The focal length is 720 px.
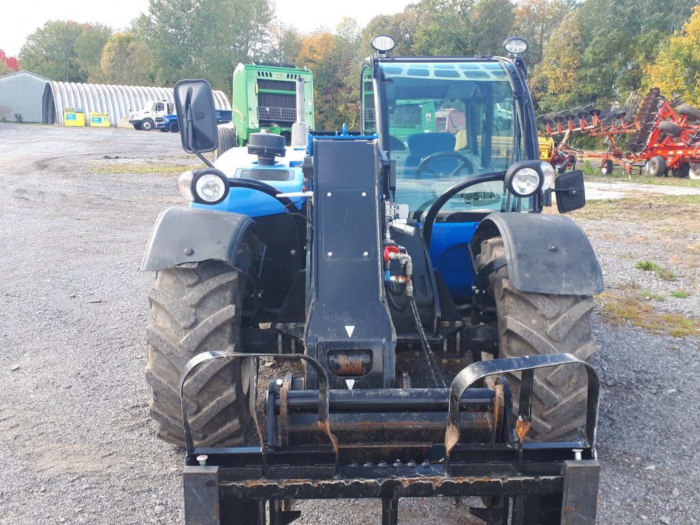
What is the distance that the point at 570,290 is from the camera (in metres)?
3.29

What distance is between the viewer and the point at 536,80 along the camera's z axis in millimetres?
49005

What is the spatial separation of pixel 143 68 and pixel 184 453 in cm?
6779

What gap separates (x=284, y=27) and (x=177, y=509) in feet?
225

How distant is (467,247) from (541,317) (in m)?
1.24

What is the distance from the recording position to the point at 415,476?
2522 mm

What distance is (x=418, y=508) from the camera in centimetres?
348

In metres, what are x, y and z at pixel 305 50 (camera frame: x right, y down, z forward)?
(-3.94, -18.96, 64.45)

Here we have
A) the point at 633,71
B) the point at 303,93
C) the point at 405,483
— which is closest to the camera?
the point at 405,483

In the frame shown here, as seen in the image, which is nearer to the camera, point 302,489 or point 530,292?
point 302,489

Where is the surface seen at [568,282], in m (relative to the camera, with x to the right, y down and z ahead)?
(1.01, 0.09, 3.31)

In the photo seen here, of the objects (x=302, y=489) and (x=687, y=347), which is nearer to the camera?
(x=302, y=489)

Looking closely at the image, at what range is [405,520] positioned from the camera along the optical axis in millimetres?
3373

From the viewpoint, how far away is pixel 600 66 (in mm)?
45078

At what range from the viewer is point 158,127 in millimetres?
42481

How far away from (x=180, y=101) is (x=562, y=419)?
233cm

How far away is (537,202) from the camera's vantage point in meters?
4.70

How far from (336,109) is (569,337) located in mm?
28292

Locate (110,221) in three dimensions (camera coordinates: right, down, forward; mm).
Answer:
(-4144, -716, 12503)

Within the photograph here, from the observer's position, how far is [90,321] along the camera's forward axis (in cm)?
670

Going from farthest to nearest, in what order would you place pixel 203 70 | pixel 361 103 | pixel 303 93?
pixel 203 70, pixel 303 93, pixel 361 103

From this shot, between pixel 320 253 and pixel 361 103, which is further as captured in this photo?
pixel 361 103

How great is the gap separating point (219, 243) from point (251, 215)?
2.11 m
